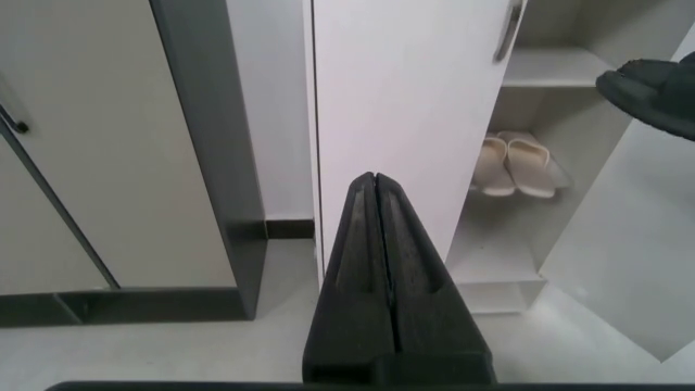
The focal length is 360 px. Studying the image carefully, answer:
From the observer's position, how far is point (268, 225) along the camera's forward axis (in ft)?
3.629

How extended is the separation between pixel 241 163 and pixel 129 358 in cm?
54.4

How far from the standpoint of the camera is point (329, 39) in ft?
1.531

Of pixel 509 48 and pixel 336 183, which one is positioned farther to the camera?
pixel 336 183

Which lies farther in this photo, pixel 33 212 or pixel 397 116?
pixel 33 212

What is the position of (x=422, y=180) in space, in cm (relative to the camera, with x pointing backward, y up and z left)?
(-63.2, 3.4, -14.1)

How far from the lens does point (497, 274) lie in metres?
0.861

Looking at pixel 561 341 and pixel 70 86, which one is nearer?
pixel 70 86

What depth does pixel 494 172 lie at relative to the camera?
0.749 metres

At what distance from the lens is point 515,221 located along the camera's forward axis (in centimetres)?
97.4

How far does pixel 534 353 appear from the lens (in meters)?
0.883

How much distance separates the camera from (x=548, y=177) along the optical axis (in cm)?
74.0

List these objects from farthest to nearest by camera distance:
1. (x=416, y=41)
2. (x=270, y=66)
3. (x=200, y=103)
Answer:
(x=270, y=66) → (x=200, y=103) → (x=416, y=41)

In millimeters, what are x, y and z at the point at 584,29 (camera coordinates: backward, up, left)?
(-692, 336, -478)

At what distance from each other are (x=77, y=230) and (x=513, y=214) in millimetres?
1030

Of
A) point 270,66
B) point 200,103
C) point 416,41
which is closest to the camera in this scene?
point 416,41

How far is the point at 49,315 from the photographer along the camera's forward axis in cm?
88.5

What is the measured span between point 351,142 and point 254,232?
0.477 metres

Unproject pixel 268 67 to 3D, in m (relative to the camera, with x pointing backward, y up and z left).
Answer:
(-0.799, 0.297, 0.167)

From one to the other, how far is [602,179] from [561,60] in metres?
0.235

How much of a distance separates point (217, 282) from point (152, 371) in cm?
26.6

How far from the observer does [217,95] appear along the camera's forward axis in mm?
648

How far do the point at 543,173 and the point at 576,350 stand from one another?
1.614 feet
